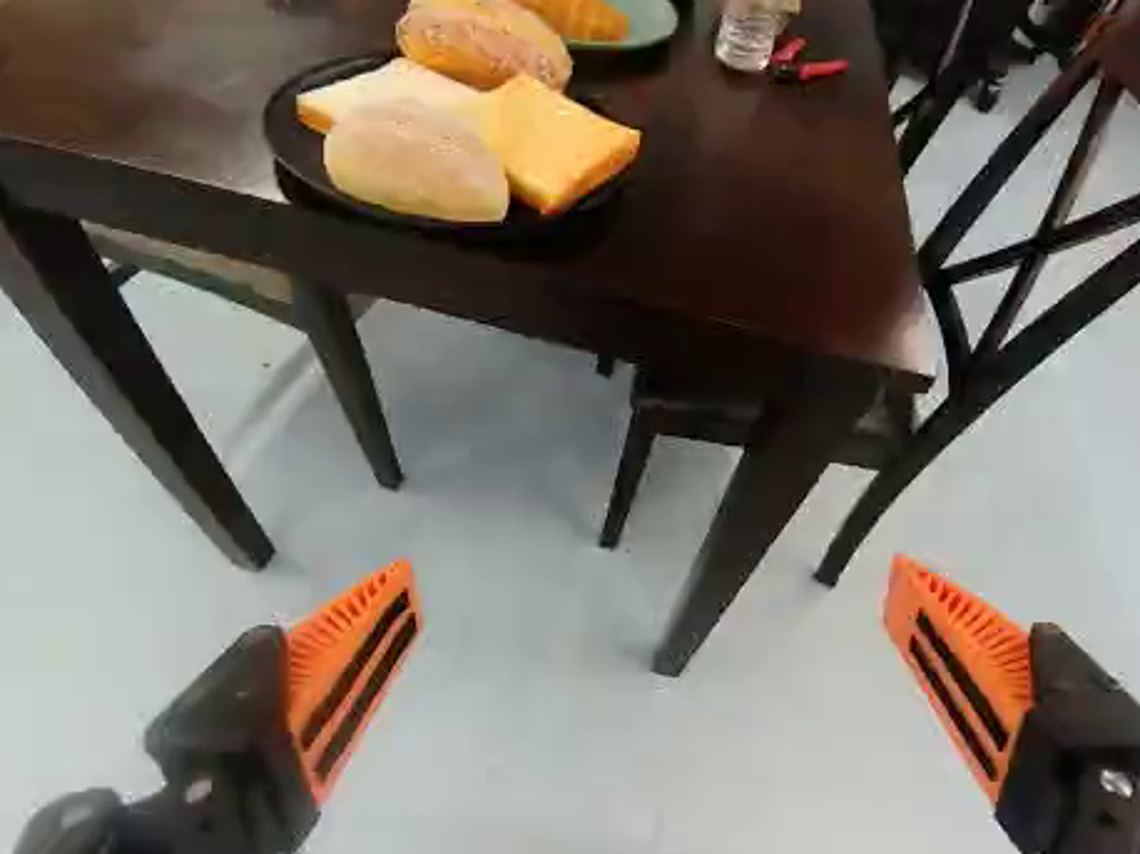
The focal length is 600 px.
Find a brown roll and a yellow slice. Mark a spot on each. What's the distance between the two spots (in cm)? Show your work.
Brown roll: pixel (486, 38), depth: about 44.7 cm
Yellow slice: pixel (561, 138), depth: about 41.5 cm
Offset in the image plane: about 11.2 cm
Depth offset = 44.7 - 41.5 = 3.2 cm
Straight-line distance = sqrt(offset in the image plane^2 + depth offset^2) = sqrt(11.2^2 + 3.2^2) = 11.6 cm
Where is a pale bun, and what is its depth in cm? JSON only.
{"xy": [421, 158], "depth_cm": 34.4}
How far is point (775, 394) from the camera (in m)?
0.427
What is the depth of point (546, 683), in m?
0.893
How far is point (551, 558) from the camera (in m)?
1.011
